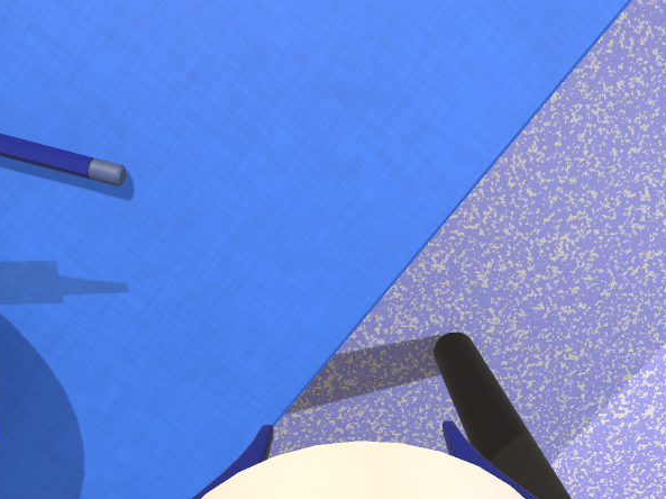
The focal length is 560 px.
finger-to-point at [381, 26] gap: 179 mm
the pencil offset left or right of the gripper: Left by 150 mm
the point at [379, 260] L/R of the gripper: Right
the pencil forward separation from the jaw tips along the tool axis: 112 mm
Gripper-view vertical move to the point at [379, 260]: Up
gripper line to the pencil, vertical (wrist cam): Up by 73 mm
the point at [379, 260] approach depth from the gripper tips: 125 mm
